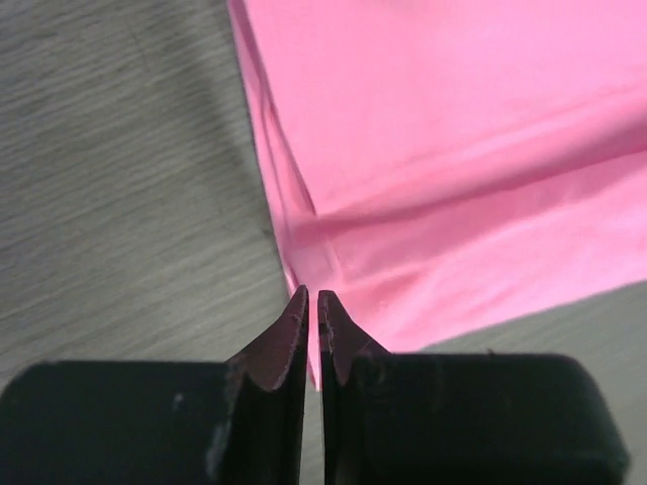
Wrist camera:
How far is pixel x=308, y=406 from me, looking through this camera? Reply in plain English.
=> The camera is 9.5 cm from pixel x=308, y=406.
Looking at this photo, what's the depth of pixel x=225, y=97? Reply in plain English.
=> Looks like 16.3 cm.
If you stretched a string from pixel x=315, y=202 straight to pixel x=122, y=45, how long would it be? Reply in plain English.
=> Close to 10.0 cm.
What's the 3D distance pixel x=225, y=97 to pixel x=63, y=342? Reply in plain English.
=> About 14.1 cm apart.
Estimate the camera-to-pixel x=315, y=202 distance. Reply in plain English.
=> I'd say 19.1 cm.
